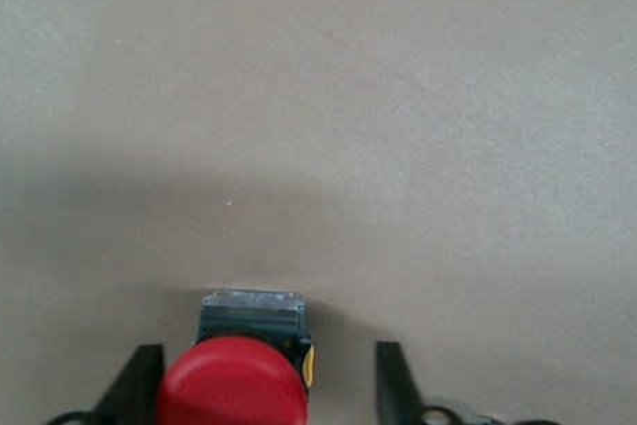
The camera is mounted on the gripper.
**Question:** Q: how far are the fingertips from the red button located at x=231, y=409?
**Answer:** My estimate: 2.5cm.

